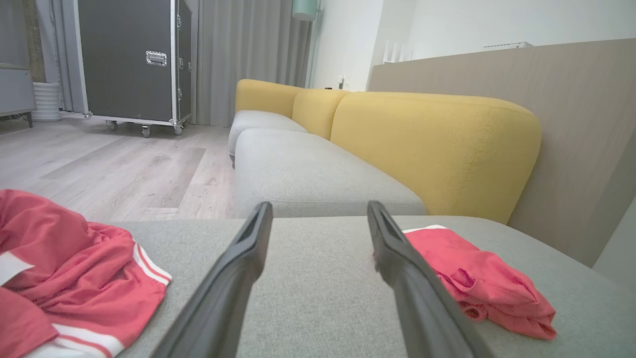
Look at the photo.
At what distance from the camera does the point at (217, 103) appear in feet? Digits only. 11
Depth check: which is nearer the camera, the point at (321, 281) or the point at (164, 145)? point at (321, 281)
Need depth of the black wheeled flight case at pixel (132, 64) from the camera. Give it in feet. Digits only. 6
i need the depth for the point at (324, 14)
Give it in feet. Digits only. 9
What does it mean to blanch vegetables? Boil briefly, then cool in ice water
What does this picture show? A gripper's two dark fingers reach over a grey cushioned seat with red clothing on either side, in a room with a yellow-backed sofa and a large dark case on wheels.
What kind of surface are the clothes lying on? They are lying on a grey fabric seat.
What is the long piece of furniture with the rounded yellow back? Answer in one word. Sofa
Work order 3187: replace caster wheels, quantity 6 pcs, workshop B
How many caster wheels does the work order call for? The work order calls for 6 pcs.
